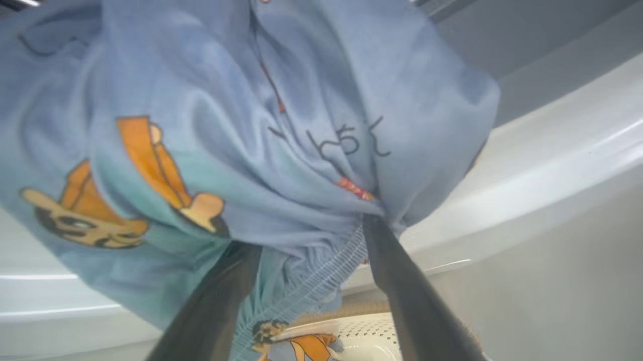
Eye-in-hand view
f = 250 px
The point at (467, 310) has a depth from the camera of 35.1 cm.
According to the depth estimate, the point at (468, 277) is 37.6 cm from the camera.
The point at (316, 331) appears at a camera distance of 24.9 cm.
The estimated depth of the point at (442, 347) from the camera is 5.2 cm.
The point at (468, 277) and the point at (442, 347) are 40.2 cm apart.
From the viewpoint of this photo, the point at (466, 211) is 13.8 cm away.
